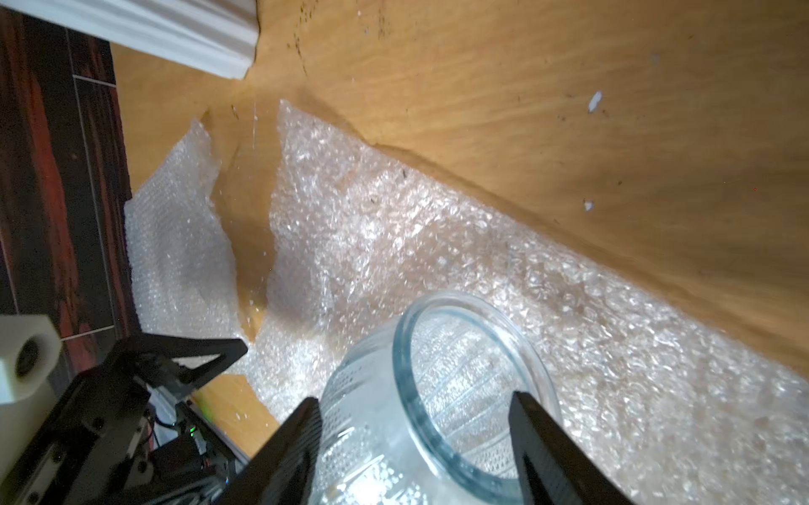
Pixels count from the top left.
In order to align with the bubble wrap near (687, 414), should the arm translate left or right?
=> right
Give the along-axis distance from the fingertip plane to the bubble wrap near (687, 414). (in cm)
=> 2.1 cm
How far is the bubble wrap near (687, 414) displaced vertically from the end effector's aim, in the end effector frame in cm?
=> down: 3.0 cm
